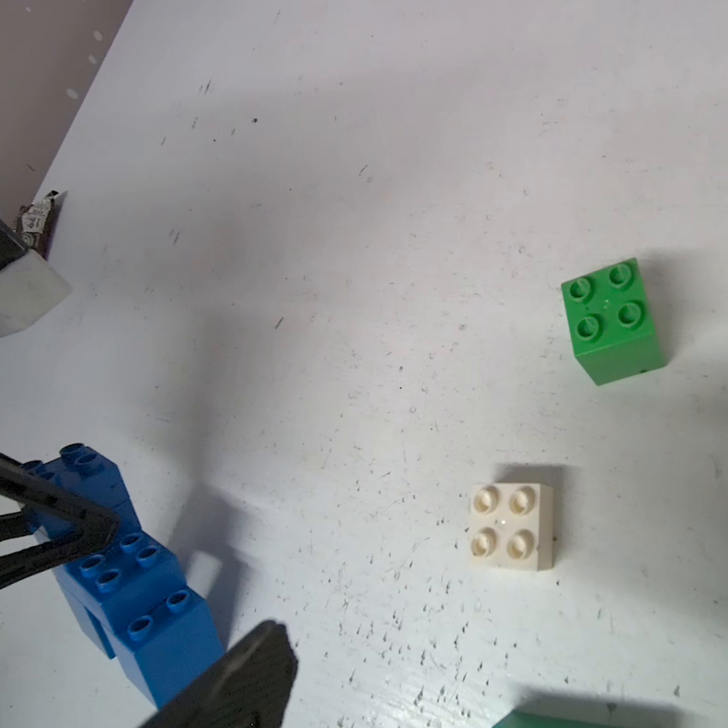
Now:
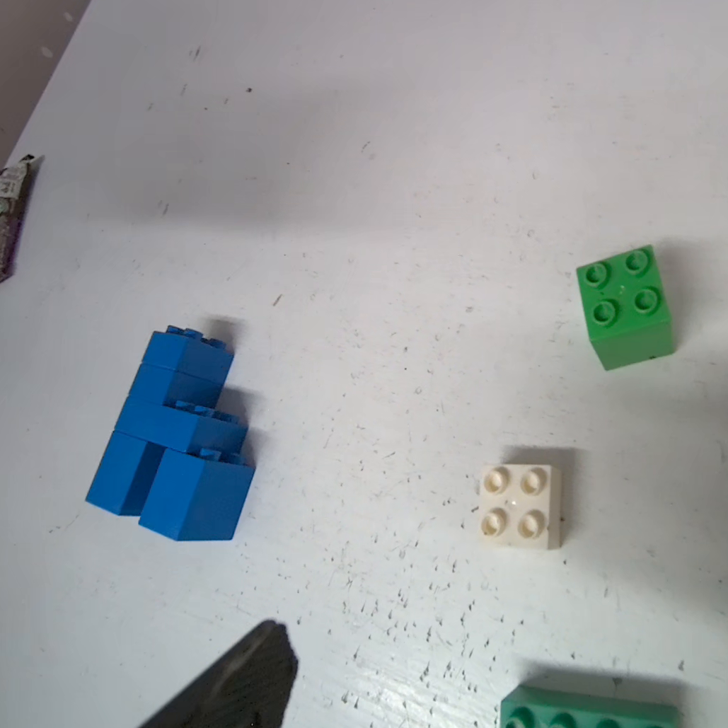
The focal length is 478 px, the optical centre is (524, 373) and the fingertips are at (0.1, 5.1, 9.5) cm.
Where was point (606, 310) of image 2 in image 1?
[590, 325]
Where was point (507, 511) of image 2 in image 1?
[497, 531]
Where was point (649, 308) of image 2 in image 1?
[633, 321]
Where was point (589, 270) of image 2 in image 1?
[573, 285]
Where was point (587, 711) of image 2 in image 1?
out of view
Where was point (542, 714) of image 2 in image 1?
out of view
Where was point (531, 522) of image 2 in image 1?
[520, 542]
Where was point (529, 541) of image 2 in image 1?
[518, 562]
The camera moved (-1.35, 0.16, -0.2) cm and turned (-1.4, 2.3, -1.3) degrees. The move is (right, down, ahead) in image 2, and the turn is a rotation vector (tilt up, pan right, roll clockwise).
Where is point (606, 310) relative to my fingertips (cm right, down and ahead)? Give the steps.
In image 1: (590, 325)
Lens distortion: small
Without the rotation = (590, 325) rotated by (1.4, -2.3, 1.3) degrees = (572, 315)
Shift in x = 572 - 606 = -34 px
Pixels from centre = 572 - 524 = 48 px
Depth = (focal length * move right - pixels from centre * move ahead) / shift = (478 * (-1.35) - 48 * (-0.2)) / (-34) = (-645.3 - (-9.6)) / (-34) = -635.7 / (-34) = 18.7 cm
Right of the camera ~ 3.2 cm
Down from the camera ~ -2.3 cm
From the fingertips = (right, down, depth) - fingertips = (3.2, -2.3, 18.7) - (0.1, 5.1, 9.5) = (3.1, -7.4, 9.2) cm
Between the fingers? no
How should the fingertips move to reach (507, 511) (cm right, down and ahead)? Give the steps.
In image 1: (497, 531)
Lens distortion: small
Without the rotation = (497, 531) rotated by (1.4, -2.3, 1.3) degrees = (475, 518)
Shift in x = 475 - 507 = -32 px
Pixels from centre = 475 - 524 = -49 px
Depth = (focal length * move right - pixels from centre * move ahead) / shift = (478 * (-1.35) - (-49) * (-0.2)) / (-32) = (-645.3 - 9.8) / (-32) = -655.1 / (-32) = 20.5 cm
Right of the camera ~ -0.7 cm
Down from the camera ~ 5.5 cm
From the fingertips = (right, down, depth) - fingertips = (-0.7, 5.5, 20.5) - (0.1, 5.1, 9.5) = (-0.8, 0.4, 11.0) cm
Between the fingers? no
